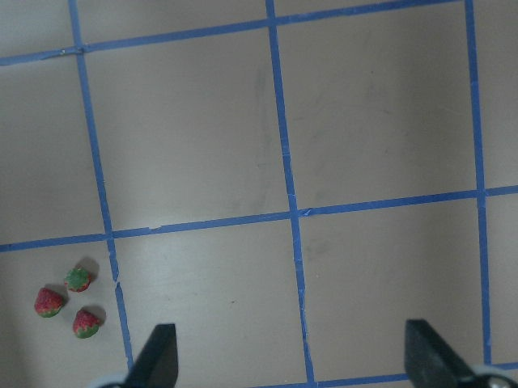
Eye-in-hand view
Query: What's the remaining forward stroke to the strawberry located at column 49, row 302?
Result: 31.7 centimetres
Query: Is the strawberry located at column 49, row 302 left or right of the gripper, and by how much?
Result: Left 29.1 centimetres
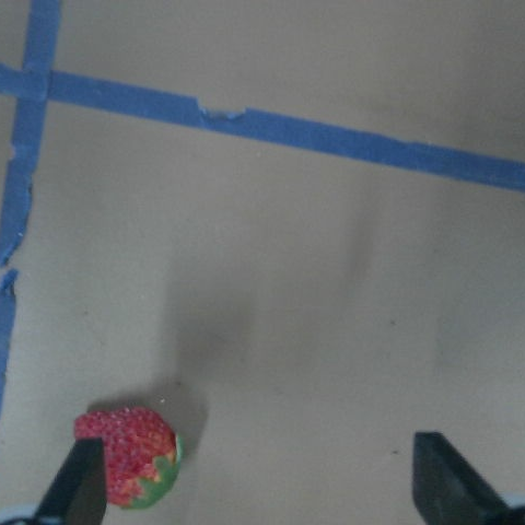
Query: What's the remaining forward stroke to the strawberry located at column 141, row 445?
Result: 0.6 centimetres
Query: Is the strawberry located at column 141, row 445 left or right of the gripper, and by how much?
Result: Left 3.7 centimetres
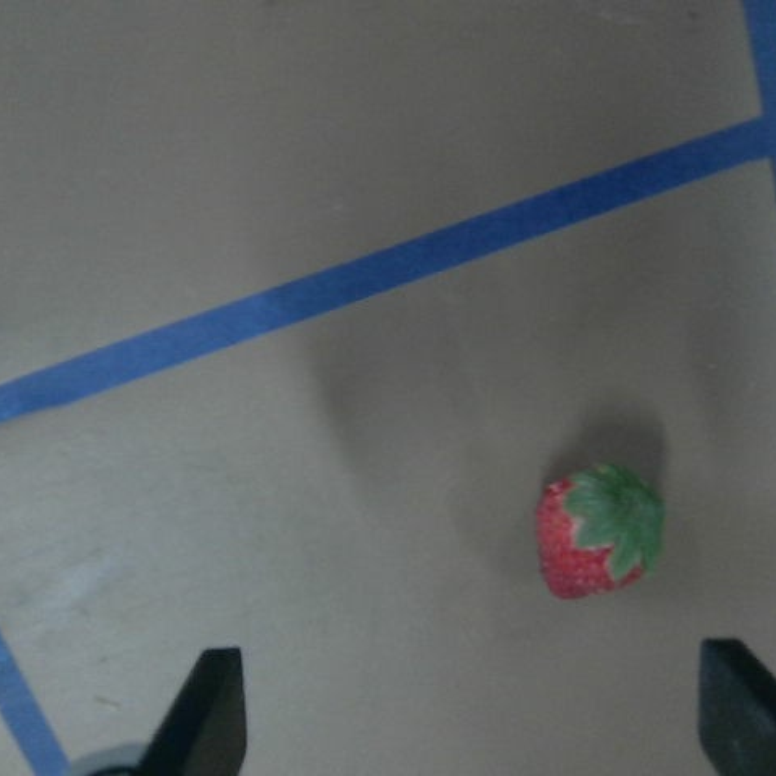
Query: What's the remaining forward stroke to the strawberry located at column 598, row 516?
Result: 2.3 centimetres
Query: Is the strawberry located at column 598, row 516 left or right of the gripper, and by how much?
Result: Right 3.3 centimetres
